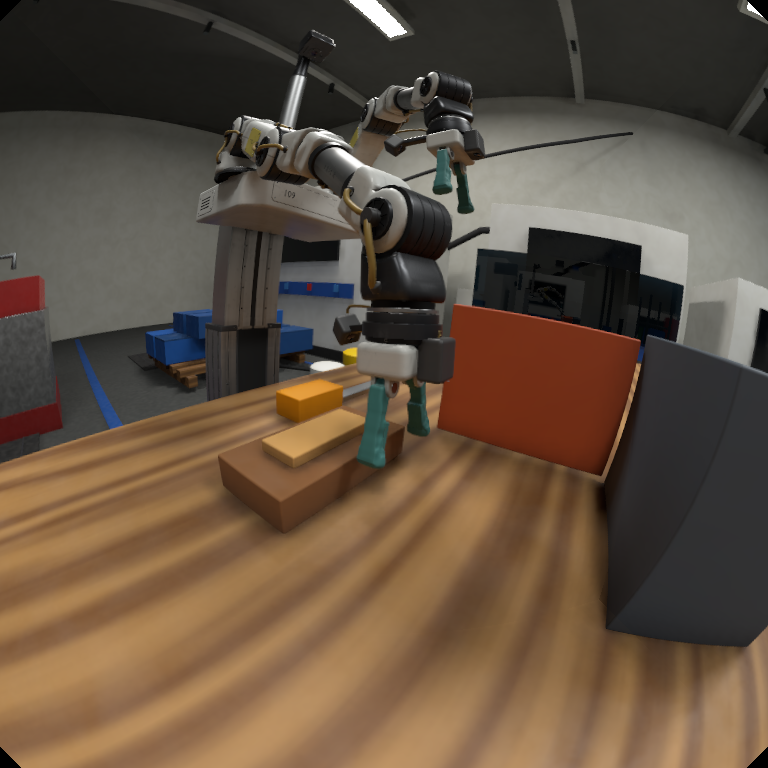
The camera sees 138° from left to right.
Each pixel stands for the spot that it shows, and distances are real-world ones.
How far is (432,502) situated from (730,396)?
0.247 m

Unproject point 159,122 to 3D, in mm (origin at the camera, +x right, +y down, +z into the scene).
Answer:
(-6000, -6989, 4891)

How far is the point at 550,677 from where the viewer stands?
4.19 inches

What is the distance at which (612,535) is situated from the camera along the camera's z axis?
0.206m

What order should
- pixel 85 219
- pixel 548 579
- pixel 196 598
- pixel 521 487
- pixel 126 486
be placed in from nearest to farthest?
1. pixel 196 598
2. pixel 548 579
3. pixel 126 486
4. pixel 521 487
5. pixel 85 219

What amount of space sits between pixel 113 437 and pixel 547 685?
48.5 cm

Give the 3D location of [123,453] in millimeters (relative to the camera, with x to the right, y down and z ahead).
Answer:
(-298, 79, 272)

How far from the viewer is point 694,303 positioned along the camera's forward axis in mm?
2685

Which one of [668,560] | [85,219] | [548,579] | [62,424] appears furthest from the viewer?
[85,219]

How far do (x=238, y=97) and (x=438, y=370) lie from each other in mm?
8853

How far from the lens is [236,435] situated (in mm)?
359

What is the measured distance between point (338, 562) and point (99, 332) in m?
9.034

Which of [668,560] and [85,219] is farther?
[85,219]

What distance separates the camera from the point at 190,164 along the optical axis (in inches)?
245.94

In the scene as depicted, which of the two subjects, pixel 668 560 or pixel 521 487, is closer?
pixel 668 560

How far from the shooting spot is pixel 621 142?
358.1 centimetres

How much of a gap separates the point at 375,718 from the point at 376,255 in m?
0.309

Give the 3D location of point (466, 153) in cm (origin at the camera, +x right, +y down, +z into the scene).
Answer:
(11.2, -31.2, 34.3)

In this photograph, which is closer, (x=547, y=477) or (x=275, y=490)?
(x=275, y=490)

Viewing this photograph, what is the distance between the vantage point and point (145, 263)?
6.260 m

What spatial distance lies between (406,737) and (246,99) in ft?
29.897

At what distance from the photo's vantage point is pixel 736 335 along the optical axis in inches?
66.22

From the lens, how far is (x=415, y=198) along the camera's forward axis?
0.710 feet
